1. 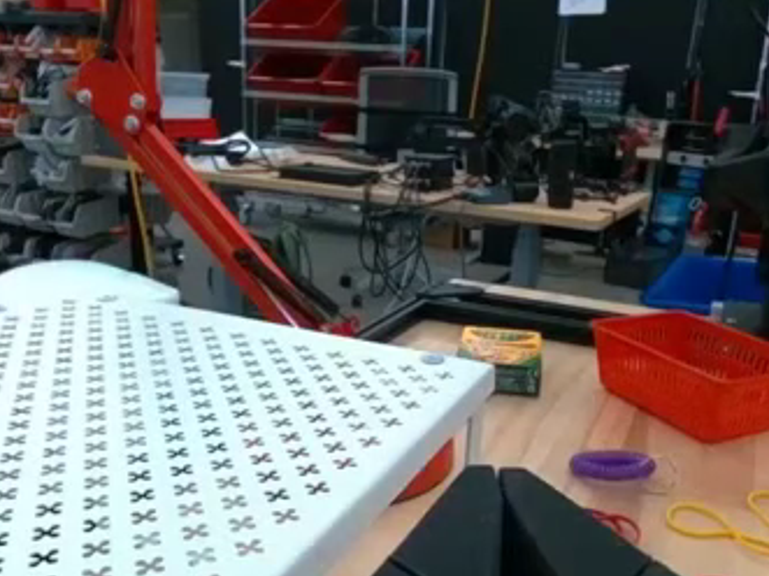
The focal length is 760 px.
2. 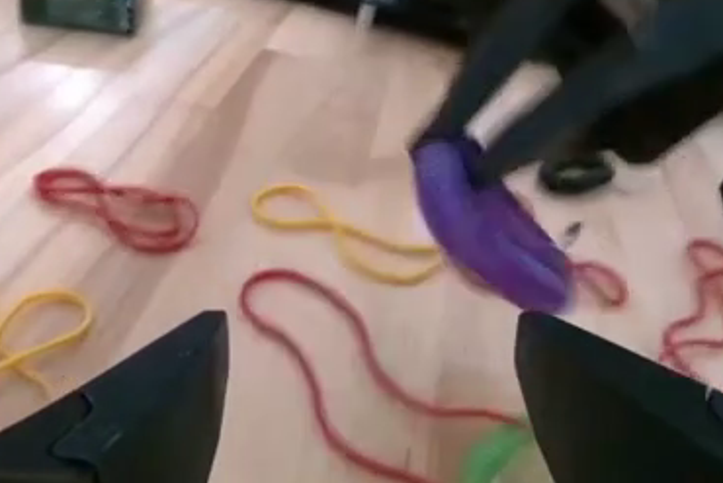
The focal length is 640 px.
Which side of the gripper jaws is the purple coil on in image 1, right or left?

right

